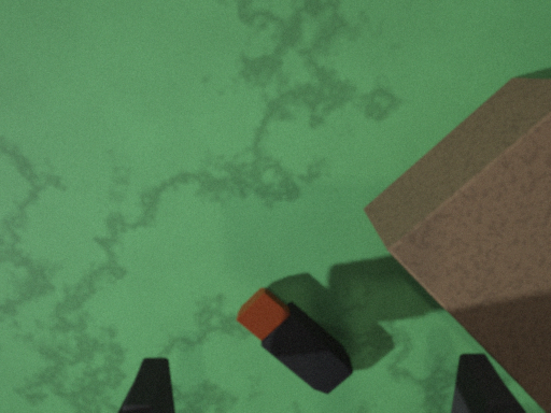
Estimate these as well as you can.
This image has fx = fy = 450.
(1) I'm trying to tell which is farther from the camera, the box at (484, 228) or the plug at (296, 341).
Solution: The plug, I'd say.
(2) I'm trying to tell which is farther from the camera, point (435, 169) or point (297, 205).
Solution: Point (297, 205), I'd say.
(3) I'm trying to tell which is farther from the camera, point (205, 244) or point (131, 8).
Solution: Point (205, 244), I'd say.
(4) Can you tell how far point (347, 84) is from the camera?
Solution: About 15.6 cm.
